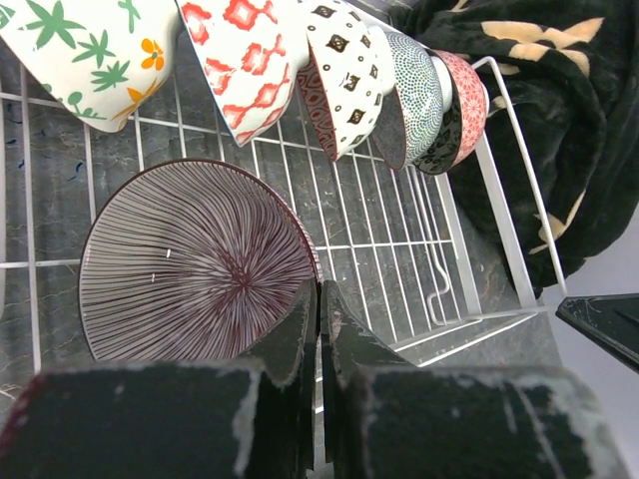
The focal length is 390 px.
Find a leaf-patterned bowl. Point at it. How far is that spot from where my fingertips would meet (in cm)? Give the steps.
Where the fingertips would meet: pixel (319, 289), depth: about 14.9 cm
Leaf-patterned bowl: pixel (101, 55), depth: about 15.3 cm
Ahead = object depth - fingertip depth = 15.3 - 14.9 = 0.4 cm
Right of the fingertips: about -8.6 cm
Down from the fingertips: about -9.2 cm
Distance = sqrt(ahead^2 + right^2 + down^2) = sqrt(0.4^2 + (-8.6)^2 + (-9.2)^2) = 12.6 cm
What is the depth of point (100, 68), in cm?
15.6
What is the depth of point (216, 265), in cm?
19.4
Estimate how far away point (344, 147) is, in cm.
26.6
